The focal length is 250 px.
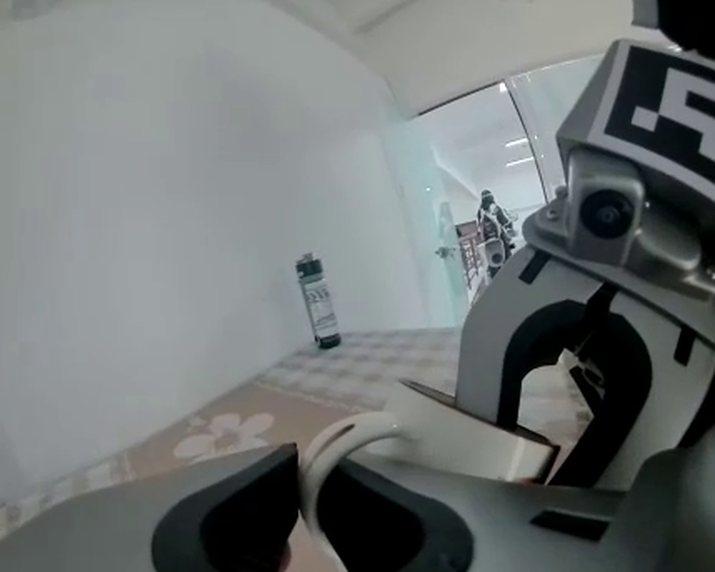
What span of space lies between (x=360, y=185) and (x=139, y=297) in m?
1.005

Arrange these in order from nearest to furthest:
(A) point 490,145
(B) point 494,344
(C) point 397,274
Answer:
(B) point 494,344, (C) point 397,274, (A) point 490,145

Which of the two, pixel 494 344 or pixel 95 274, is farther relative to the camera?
pixel 95 274

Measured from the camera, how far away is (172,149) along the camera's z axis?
461 mm

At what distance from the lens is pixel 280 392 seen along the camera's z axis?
45.4cm

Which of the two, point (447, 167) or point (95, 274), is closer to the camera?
point (95, 274)

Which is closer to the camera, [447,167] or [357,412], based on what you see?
[357,412]

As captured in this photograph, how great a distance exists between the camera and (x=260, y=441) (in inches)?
12.10

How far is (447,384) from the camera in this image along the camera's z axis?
36.9 cm

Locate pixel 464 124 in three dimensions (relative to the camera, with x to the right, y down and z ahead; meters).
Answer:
(1.098, -1.608, 2.294)

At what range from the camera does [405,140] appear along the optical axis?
1793 millimetres

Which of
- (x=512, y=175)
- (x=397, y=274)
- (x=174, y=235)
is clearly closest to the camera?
(x=174, y=235)

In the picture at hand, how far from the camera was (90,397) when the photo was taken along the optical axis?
10.28 inches

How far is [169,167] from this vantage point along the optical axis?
45.2 cm

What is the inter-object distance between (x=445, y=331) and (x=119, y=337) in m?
0.697

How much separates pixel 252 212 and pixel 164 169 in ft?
0.816

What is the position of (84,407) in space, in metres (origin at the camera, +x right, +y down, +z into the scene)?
(-0.467, 0.204, 0.247)

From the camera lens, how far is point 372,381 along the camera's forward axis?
1.424 ft

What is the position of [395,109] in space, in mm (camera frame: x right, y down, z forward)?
(340, -1390, 1821)

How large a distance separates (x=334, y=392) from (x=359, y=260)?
674 millimetres

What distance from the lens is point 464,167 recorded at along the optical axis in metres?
2.858

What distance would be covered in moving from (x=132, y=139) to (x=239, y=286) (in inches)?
16.94

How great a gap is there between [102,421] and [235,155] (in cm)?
70.8
